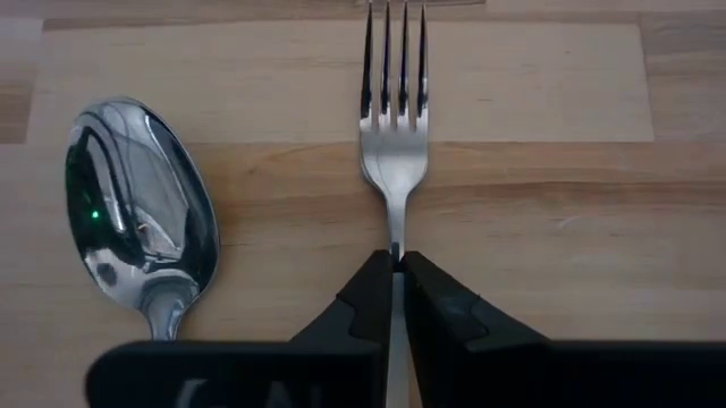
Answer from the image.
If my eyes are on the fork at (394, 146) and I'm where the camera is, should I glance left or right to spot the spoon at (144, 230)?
left
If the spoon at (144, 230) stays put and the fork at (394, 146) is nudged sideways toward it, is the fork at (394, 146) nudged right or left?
left
